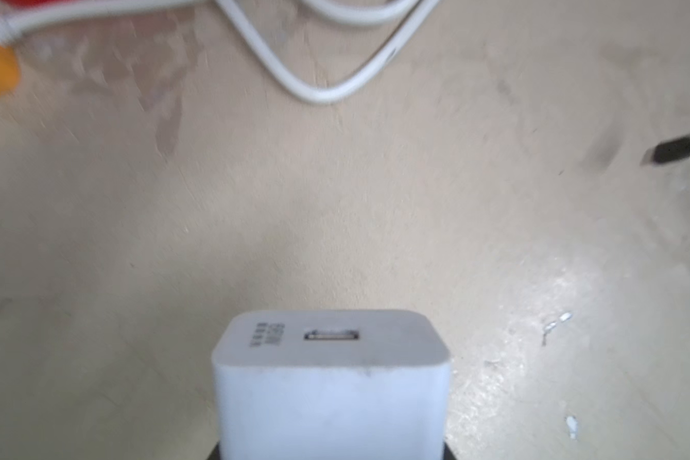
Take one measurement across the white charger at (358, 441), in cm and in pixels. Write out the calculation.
Real size ≈ 4.6 cm
Opposite edges: (220, 443), (443, 441)
Size in the image = √((443 - 220)² + (443 - 441)²) = 223 px
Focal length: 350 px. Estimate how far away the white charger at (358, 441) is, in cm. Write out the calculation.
Depth = focal length × real size / size in the image = 350 × 4.6 / 223 = 7.2 cm
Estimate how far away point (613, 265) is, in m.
0.180
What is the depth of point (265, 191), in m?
0.190
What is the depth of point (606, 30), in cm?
18.9
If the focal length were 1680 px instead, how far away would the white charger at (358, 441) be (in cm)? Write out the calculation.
Depth = focal length × real size / size in the image = 1680 × 4.6 / 223 = 34.7 cm
